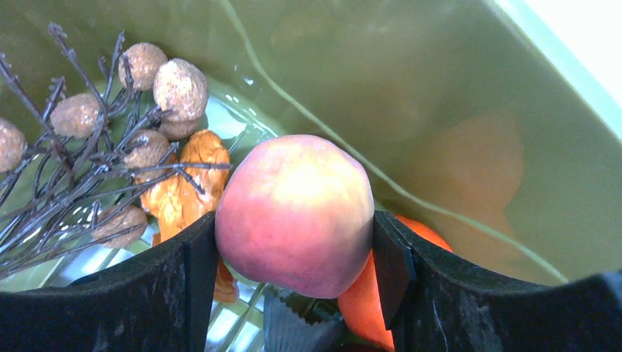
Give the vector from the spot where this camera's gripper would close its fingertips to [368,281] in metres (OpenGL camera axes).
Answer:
(0.035, -0.033, -0.010)

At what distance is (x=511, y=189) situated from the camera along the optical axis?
11.8cm

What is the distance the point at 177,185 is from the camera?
152 mm

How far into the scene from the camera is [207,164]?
146 millimetres

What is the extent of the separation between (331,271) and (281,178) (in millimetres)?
40

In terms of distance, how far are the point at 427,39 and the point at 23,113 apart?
0.149 meters

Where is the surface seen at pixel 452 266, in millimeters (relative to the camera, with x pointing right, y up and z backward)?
(35, -23, -81)

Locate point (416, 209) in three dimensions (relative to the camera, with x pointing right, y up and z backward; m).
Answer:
(0.058, -0.017, -0.178)

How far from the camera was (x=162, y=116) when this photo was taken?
135 millimetres

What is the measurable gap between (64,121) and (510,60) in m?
0.159

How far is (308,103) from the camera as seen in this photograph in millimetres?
152

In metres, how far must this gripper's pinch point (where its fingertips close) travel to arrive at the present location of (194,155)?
0.057

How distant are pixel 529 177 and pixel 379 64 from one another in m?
0.063

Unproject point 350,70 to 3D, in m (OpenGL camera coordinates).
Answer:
(0.013, 0.038, -0.113)

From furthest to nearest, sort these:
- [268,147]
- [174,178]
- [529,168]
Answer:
1. [174,178]
2. [268,147]
3. [529,168]

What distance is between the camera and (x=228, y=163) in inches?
5.85

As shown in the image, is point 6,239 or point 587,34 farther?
point 587,34

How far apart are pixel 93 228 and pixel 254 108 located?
9.9 centimetres

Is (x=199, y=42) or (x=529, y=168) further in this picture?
(x=199, y=42)

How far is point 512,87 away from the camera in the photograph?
81 millimetres

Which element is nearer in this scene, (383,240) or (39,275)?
(383,240)

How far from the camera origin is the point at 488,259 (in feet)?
0.521

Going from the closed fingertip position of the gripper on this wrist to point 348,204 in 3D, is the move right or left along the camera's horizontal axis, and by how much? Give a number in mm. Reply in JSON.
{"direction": "right", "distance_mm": 20}

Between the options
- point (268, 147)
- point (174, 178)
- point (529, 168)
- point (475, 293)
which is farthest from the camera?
point (174, 178)

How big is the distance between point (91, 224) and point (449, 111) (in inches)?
6.23

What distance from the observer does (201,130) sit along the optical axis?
16.0 cm

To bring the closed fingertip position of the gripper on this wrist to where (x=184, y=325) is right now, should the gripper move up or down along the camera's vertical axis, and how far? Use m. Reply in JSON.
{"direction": "down", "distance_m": 0.026}
